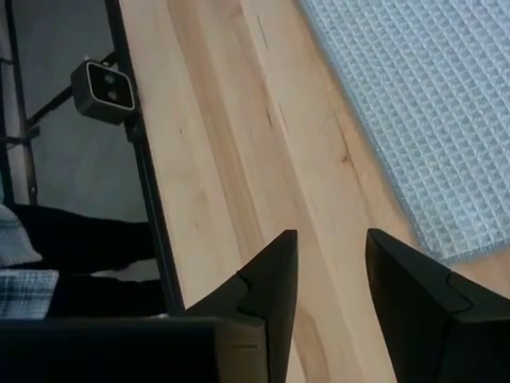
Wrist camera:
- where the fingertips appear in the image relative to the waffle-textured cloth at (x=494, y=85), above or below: Below
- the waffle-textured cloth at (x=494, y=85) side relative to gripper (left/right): Right
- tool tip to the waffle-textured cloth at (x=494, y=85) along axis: 5.1 inches
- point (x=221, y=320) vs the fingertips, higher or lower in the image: Lower
